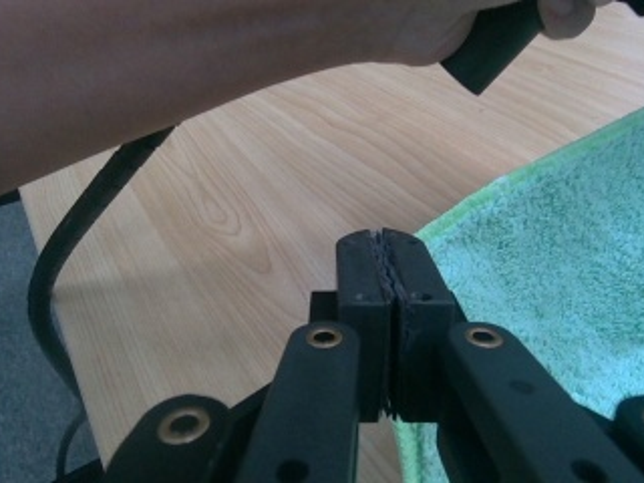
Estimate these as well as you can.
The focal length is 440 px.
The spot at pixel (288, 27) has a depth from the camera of 13.1cm.
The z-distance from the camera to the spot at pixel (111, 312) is 22.2cm.
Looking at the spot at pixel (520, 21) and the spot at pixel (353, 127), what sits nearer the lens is the spot at pixel (520, 21).
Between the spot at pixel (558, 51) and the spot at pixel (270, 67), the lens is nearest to the spot at pixel (270, 67).
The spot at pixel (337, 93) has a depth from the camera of 36.6cm.
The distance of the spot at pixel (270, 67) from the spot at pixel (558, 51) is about 36.2cm.
